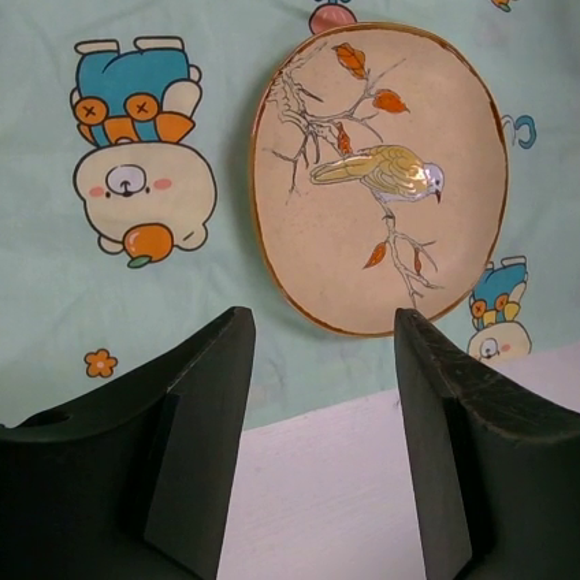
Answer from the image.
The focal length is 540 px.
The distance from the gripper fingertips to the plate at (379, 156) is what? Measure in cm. The Euclidean distance from the gripper fingertips to the plate at (379, 156) is 22.0 cm.
